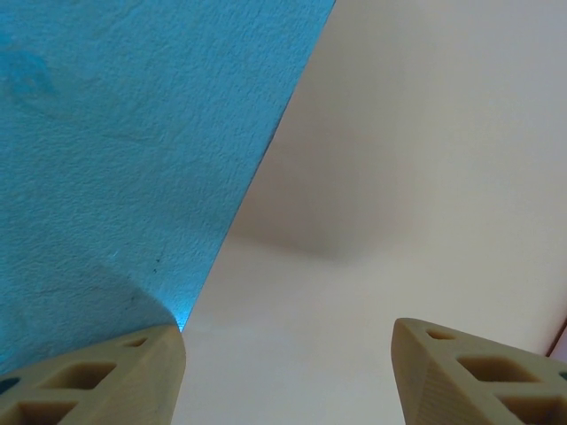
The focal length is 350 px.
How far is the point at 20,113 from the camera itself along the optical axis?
0.065 m

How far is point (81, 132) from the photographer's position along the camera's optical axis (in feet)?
0.229

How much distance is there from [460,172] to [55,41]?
123mm

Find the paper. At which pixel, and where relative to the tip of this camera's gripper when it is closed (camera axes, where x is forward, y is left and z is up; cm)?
[399, 177], offset (1.7, -3.8, 4.5)

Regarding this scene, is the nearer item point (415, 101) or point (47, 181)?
point (47, 181)

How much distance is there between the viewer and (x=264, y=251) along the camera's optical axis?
0.097 metres

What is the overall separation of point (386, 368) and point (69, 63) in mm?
142

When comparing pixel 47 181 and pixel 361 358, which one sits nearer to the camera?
pixel 47 181

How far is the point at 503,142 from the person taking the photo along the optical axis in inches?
5.08

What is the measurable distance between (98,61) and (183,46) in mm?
17

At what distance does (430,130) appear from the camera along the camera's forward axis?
0.111m

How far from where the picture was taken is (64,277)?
7.6cm

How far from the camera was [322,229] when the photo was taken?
0.104m

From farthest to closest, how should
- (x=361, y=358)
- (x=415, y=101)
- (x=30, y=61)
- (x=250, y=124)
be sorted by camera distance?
(x=361, y=358) > (x=415, y=101) > (x=250, y=124) > (x=30, y=61)

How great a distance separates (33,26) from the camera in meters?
0.063

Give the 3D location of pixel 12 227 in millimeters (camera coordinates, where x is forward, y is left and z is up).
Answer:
(69, 54, -3)

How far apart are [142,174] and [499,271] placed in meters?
0.153

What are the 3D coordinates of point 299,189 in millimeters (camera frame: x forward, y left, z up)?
(96, -5, 6)
